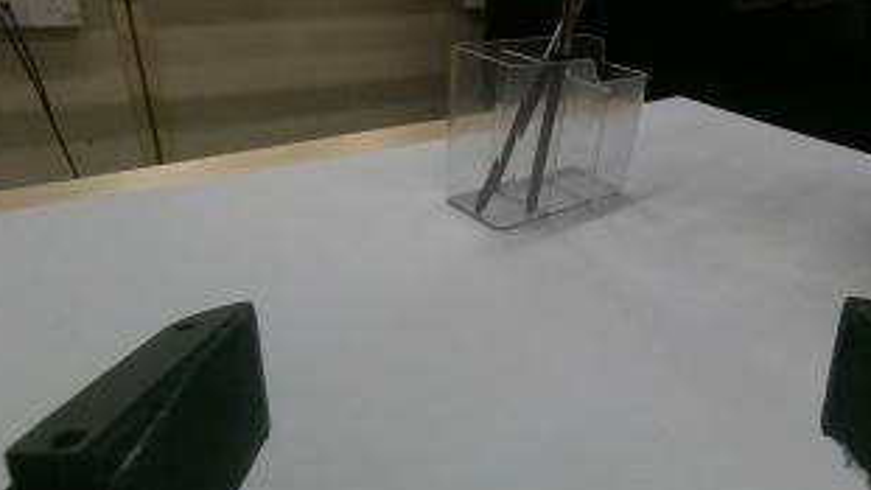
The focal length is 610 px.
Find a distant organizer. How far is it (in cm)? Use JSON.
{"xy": [592, 105], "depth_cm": 37.5}
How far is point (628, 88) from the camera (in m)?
0.392
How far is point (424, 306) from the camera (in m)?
0.299
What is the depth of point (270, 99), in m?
1.498
